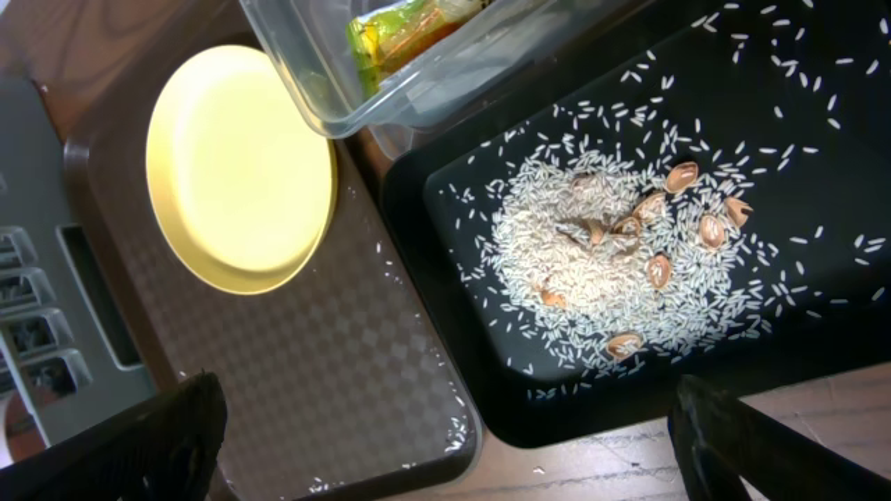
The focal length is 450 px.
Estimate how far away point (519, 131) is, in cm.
27.2
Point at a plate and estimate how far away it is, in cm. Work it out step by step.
Pixel: (240, 162)
Edge pixels: (168, 81), (301, 268)
Apparent size = sqrt((301 - 168)^2 + (268 - 81)^2) = 229 px
Physical size ≈ 18.3 cm
Depth = focal length * physical size / apparent size = 450 * 18.3 / 229 = 36.0 cm
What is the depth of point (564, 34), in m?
0.245
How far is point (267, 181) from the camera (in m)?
0.349
